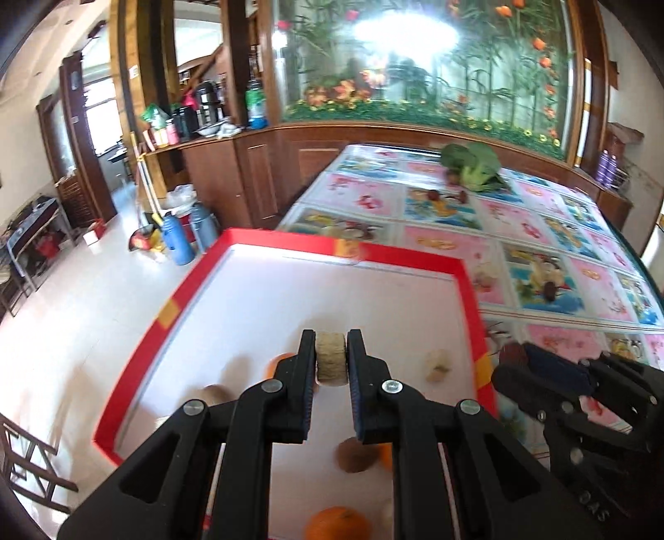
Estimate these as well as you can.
(1) Estimate how far from the lens the surface at <487, 86> is. Use a full sentence.
Solution: Seen from the camera, the surface at <487, 86> lies at a depth of 86.6 cm.
(2) How far would I have to move to get from the tray located at <291, 243> to the brown round fruit located at <357, 455> in a straight line? Use a full sentence.
Solution: The segment joining the tray located at <291, 243> and the brown round fruit located at <357, 455> has a length of 20.9 cm.
(3) is the camera less than 10 cm away from the tray located at <291, 243>
Solution: No
